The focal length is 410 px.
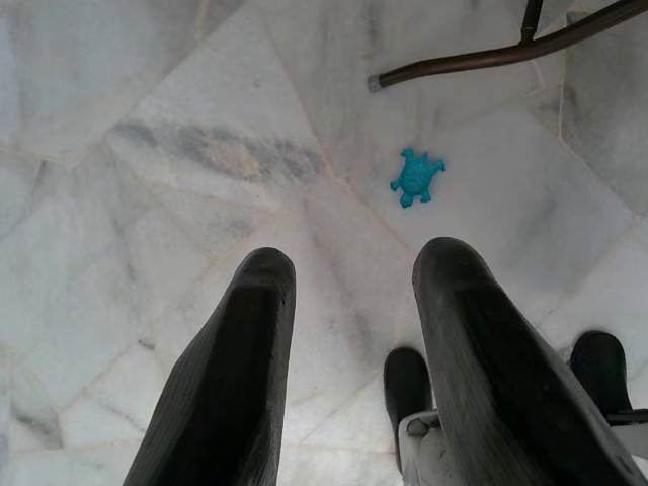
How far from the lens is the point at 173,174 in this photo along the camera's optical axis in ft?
2.362

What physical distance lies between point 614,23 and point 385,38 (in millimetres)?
349

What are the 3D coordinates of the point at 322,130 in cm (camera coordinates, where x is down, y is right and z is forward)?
(-18.9, -0.6, 68.8)

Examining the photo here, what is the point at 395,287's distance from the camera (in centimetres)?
65.2

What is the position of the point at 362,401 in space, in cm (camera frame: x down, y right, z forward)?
(24.9, 5.8, 64.7)

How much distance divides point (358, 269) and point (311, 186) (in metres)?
0.157

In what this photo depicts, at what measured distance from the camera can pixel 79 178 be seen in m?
0.753

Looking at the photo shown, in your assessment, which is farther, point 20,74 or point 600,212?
point 20,74

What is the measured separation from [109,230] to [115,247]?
0.111 feet

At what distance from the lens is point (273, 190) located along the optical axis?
0.690 m

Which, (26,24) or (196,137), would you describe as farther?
(26,24)

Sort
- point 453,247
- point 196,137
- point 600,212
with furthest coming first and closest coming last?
point 196,137, point 600,212, point 453,247

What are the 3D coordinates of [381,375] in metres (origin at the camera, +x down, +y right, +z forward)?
(0.207, 0.086, 0.647)

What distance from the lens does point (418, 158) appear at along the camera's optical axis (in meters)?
0.661

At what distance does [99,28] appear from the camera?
2.675 feet

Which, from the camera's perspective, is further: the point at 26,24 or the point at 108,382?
the point at 26,24

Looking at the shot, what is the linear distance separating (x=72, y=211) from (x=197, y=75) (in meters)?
0.336

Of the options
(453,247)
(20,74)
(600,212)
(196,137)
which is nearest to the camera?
(453,247)

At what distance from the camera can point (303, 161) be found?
27.06 inches

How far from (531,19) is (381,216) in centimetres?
33.1

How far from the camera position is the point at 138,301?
706 millimetres

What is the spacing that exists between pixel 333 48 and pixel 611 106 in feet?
1.485

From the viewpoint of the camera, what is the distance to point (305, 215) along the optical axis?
0.679 m
